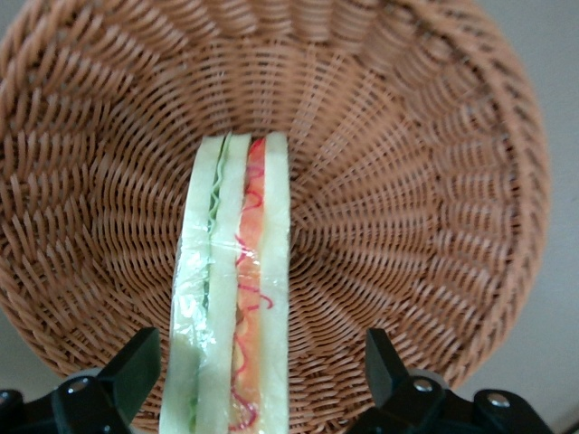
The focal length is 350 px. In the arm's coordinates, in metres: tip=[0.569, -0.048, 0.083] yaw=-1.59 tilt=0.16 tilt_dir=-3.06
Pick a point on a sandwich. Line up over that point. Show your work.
Sandwich: pixel (236, 298)
Where the gripper would land: (265, 334)
Error right in the image ≈ -0.012 m
Error up in the image ≈ 0.023 m
Image right, in the arm's axes = (cos(yaw), sin(yaw)) = (cos(-1.59), sin(-1.59)) = (-0.019, -1.000)
Image up, in the arm's axes = (-sin(yaw), cos(yaw)) = (1.000, -0.019)
Move = error right · image right + error up · image up = -0.012 · (-0.019, -1.000) + 0.023 · (1.000, -0.019) = (0.023, 0.012) m
Target = tip + move = (0.569, -0.048) + (0.023, 0.012) = (0.592, -0.036) m
Distance to move = √(0.023² + 0.012²) = 0.026 m
Lined up already (within 0.02 m)? 0.026 ≥ 0.02, so no
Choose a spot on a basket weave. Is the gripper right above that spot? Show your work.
Basket weave: pixel (408, 199)
Where the gripper would land: (265, 334)
Error right in the image ≈ 0.085 m
Error up in the image ≈ 0.046 m
Image right, in the arm's axes = (cos(yaw), sin(yaw)) = (cos(-1.59), sin(-1.59)) = (-0.019, -1.000)
Image up, in the arm's axes = (-sin(yaw), cos(yaw)) = (1.000, -0.019)
Move = error right · image right + error up · image up = 0.085 · (-0.019, -1.000) + 0.046 · (1.000, -0.019) = (0.044, -0.086) m
Target = tip + move = (0.569, -0.048) + (0.044, -0.086) = (0.613, -0.134) m
Distance to move = √(0.044² + (-0.086)²) = 0.097 m
Lined up (within 0.02 m)? 0.097 ≥ 0.02, so no
